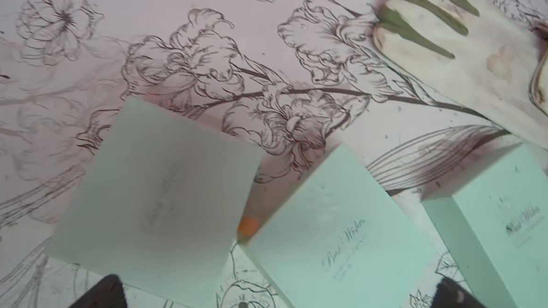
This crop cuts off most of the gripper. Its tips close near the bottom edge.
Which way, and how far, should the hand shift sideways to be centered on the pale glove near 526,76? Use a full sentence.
Lining my fingers up with the pale glove near 526,76 takes a sideways move of 25.7 cm to the right.
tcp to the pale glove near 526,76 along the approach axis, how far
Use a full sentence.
Along the gripper's pointing direction, the pale glove near 526,76 lies ahead of the fingertips by 24.6 cm.
